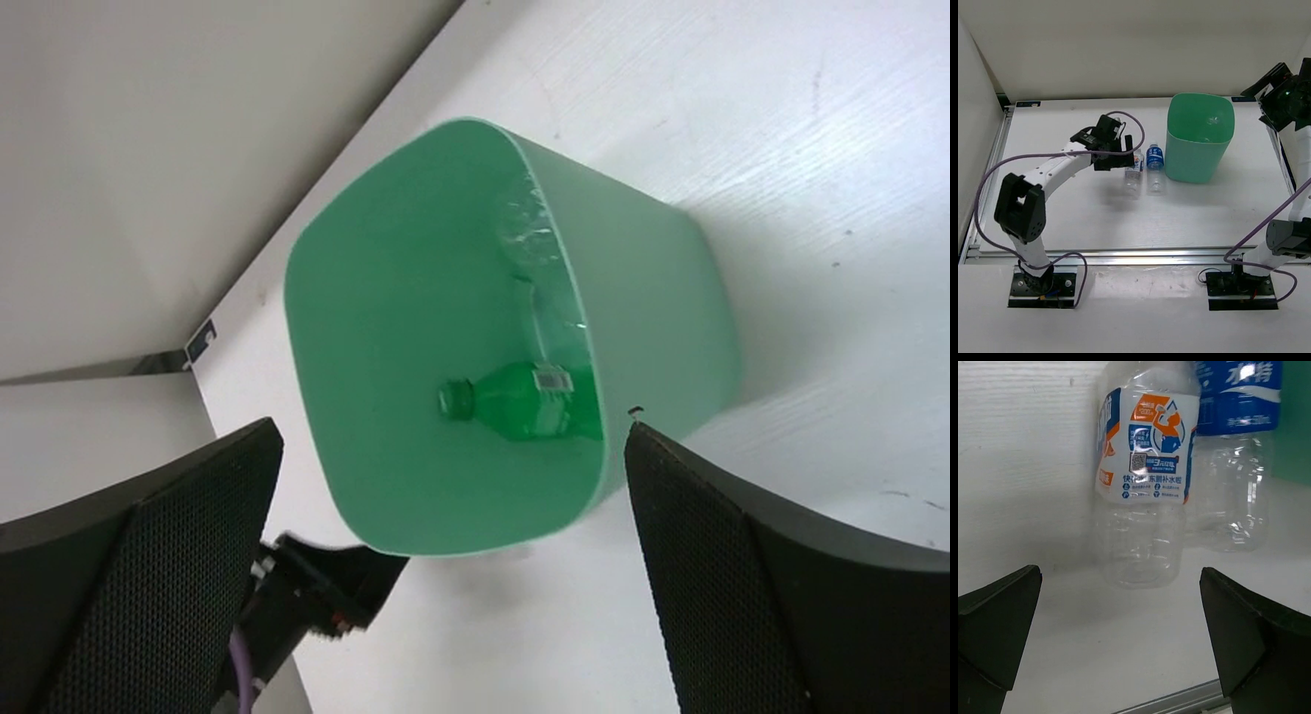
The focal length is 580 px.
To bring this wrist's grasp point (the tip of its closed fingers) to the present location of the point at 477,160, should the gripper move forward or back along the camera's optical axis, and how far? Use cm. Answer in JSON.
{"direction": "forward", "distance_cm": 16.1}

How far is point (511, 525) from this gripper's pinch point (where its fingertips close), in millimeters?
173

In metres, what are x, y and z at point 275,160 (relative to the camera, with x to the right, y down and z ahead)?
(-0.232, -0.238, 0.670)

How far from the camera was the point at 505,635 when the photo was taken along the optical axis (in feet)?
2.07

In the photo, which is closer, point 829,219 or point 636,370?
point 636,370

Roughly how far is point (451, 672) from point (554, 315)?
0.46 m

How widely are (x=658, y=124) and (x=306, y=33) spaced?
1.066 ft

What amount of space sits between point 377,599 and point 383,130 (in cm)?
49.0

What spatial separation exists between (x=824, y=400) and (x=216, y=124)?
0.60 meters

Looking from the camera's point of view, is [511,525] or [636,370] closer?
[636,370]

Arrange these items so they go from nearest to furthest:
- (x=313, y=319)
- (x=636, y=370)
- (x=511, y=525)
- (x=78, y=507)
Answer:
1. (x=78, y=507)
2. (x=636, y=370)
3. (x=511, y=525)
4. (x=313, y=319)

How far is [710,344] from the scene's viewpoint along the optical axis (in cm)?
37.3

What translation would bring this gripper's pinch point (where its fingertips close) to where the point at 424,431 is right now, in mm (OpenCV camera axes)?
(-30, 31, 269)

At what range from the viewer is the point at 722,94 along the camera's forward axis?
1.409 feet

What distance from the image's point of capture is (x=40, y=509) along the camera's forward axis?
833 millimetres

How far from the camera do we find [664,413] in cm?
29.3

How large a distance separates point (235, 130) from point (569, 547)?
0.54m

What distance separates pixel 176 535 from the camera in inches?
3.87

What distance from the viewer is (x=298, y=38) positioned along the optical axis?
52.7 centimetres

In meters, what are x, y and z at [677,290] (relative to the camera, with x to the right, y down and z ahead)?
(0.119, -0.044, 0.341)

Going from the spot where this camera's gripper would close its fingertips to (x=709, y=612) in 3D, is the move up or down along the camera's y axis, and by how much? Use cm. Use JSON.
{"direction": "down", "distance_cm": 2.5}

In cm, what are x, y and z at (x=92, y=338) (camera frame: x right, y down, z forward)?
(-57.6, -4.2, 86.6)

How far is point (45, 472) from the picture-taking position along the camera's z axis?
855 mm

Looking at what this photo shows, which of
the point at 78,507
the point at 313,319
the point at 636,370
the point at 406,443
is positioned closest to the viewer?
the point at 78,507

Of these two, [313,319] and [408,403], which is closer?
[313,319]

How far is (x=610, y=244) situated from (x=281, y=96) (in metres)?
0.46

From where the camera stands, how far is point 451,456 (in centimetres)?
42.1
